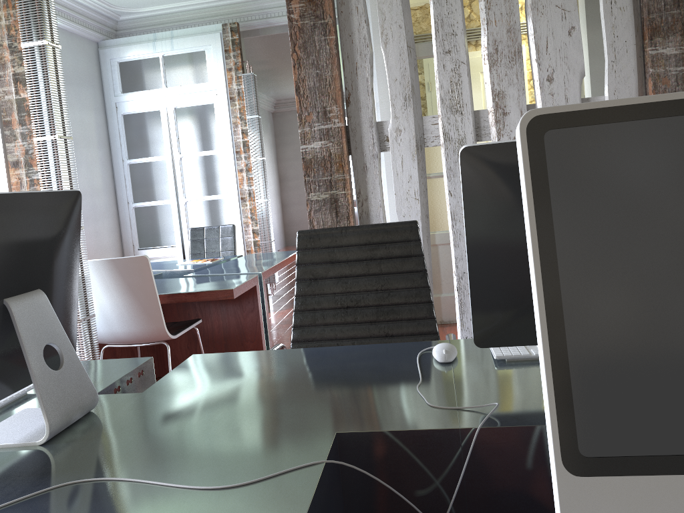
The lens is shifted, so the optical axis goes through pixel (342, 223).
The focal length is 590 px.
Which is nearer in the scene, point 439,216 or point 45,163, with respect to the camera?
point 45,163

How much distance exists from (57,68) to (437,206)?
2.88m

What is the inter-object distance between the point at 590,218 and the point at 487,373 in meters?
0.81

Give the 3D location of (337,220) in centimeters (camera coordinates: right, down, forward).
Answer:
(-2, -1, 229)

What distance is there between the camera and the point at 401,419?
3.50ft

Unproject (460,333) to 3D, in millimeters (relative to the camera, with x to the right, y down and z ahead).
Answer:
(461, 428, 2298)

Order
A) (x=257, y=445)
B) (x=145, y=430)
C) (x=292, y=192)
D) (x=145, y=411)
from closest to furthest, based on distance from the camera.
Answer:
(x=257, y=445)
(x=145, y=430)
(x=145, y=411)
(x=292, y=192)

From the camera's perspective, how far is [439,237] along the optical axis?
4.59m

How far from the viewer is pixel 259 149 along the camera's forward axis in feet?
18.3

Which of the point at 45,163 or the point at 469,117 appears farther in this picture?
the point at 45,163

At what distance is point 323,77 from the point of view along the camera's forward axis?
2253mm

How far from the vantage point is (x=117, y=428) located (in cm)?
116

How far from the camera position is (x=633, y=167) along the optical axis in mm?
528

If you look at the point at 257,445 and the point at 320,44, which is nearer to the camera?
the point at 257,445

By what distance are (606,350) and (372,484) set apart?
0.65m

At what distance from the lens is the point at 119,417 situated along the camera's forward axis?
1.22 meters

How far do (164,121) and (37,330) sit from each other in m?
4.84

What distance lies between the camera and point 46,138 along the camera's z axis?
98.9 inches

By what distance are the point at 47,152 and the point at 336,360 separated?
5.75ft

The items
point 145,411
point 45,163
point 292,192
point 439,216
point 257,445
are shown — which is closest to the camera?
point 257,445

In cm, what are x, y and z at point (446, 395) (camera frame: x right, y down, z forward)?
(21, 34, 117)

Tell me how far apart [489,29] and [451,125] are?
378 millimetres

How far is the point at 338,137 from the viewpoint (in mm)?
2263
